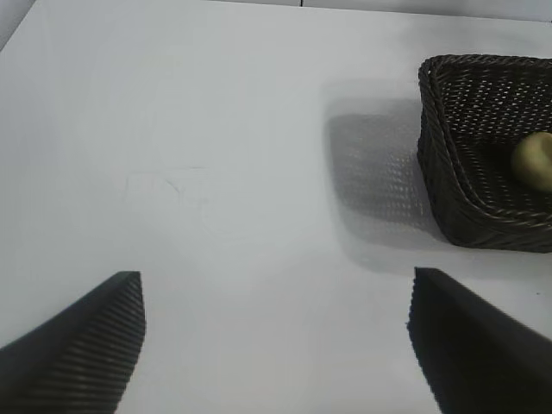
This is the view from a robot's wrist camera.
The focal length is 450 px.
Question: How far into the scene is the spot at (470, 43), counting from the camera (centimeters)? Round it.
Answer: 64

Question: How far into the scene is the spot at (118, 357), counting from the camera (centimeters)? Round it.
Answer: 10

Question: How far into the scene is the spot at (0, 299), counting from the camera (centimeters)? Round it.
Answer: 35

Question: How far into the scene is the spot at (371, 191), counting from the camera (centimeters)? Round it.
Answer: 46

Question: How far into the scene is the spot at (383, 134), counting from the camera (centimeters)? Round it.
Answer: 51

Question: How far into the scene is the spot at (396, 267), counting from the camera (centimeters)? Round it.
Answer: 40

